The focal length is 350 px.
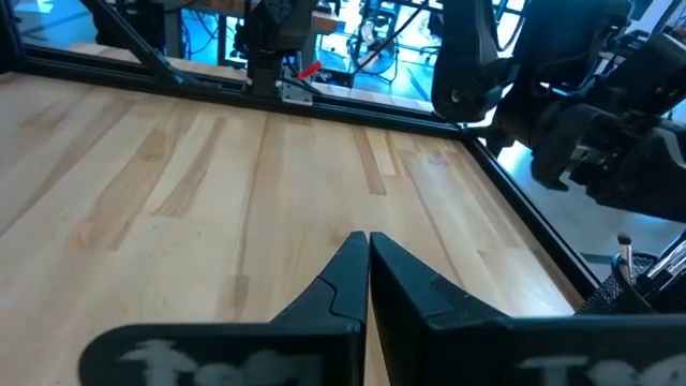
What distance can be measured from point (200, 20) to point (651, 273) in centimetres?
221.9

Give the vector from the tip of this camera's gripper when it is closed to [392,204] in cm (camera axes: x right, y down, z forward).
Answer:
(5.3, -0.1, 31.6)

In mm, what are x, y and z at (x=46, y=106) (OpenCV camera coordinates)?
(-378, -107, 444)

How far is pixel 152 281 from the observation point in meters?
0.270

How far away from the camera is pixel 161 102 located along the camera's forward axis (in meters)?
0.519

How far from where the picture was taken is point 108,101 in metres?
0.491

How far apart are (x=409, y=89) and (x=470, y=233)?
331.1cm

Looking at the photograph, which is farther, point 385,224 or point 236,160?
point 236,160

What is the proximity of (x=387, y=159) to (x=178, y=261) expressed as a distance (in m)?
0.324

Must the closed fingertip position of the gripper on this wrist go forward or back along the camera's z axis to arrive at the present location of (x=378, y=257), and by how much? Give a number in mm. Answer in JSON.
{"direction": "back", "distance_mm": 21}

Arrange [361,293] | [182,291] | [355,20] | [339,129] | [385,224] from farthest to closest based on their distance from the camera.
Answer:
[355,20] > [339,129] > [385,224] > [182,291] > [361,293]

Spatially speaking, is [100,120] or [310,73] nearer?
[100,120]

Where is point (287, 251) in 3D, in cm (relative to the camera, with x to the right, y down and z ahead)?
(-4.9, 5.7, 32.7)

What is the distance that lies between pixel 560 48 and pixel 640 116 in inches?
3.28

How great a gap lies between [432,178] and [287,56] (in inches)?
11.43

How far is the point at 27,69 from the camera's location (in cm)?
50.1

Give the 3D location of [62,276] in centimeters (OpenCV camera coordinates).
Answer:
(-20.8, 6.4, 25.8)

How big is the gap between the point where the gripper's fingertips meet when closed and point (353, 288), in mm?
41

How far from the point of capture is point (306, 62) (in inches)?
59.22

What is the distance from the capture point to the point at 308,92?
59.4 centimetres

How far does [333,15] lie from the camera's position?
1.493 metres

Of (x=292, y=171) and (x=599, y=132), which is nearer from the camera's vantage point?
(x=599, y=132)

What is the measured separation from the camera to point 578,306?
1.133 ft

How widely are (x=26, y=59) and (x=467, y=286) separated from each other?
663 millimetres

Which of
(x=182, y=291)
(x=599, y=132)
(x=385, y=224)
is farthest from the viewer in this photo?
(x=385, y=224)

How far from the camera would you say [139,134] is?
436 mm

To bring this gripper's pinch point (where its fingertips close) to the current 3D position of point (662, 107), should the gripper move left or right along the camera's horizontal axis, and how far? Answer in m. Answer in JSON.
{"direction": "right", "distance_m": 0.210}
